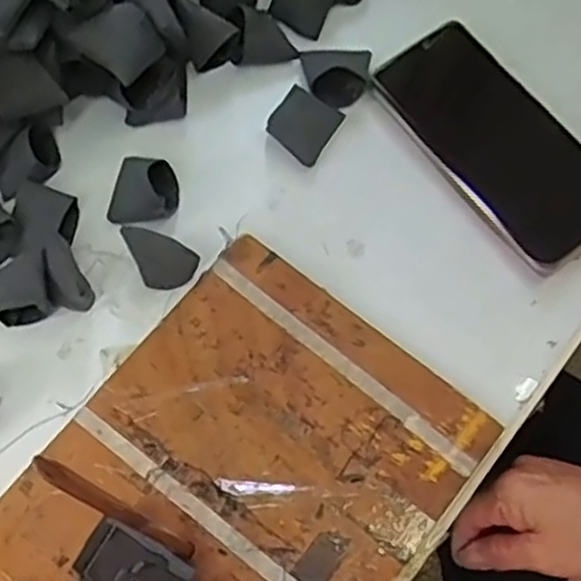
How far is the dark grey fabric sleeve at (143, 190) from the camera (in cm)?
41.9
